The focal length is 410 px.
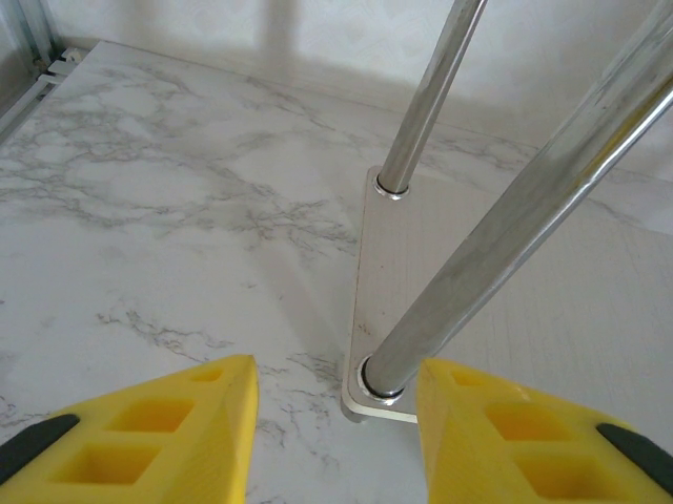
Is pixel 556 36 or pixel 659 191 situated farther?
pixel 659 191

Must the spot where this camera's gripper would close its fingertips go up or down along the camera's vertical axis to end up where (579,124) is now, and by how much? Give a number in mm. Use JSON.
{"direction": "up", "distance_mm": 59}

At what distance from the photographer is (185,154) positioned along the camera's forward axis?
0.399m

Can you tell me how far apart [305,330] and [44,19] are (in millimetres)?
457

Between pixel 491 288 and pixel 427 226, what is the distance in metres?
0.179

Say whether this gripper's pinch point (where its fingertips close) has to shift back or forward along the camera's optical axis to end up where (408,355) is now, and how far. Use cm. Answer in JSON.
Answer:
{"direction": "forward", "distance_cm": 10.2}

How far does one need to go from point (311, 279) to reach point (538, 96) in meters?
0.346

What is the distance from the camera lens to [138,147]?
392 mm

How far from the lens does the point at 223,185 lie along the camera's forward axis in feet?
1.269

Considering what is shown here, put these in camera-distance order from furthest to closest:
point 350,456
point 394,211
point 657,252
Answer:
point 657,252 → point 394,211 → point 350,456

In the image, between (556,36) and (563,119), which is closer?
(556,36)

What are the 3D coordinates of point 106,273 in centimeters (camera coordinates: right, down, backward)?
(-17.5, 1.8, -31.4)

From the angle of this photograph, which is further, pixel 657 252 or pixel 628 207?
pixel 628 207

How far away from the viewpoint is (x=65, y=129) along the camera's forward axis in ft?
1.271

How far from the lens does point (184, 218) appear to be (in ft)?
1.169

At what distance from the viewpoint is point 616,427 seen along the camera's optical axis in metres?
0.062

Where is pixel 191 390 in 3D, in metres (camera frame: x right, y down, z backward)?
(-0.026, 0.025, -0.073)

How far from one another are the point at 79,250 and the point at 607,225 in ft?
1.463

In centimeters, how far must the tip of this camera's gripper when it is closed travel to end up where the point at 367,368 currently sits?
14.7

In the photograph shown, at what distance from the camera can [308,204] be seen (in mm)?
394

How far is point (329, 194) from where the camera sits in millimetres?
407

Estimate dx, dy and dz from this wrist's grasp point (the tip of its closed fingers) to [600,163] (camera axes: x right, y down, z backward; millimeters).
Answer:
(62, -50, -1)

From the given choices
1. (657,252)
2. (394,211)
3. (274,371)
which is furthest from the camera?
(657,252)

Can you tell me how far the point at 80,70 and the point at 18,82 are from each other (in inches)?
2.70

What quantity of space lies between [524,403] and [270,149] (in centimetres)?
39.3

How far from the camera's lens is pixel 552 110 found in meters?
0.481

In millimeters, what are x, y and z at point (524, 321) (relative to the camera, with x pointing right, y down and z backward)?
(132, 50, -285)
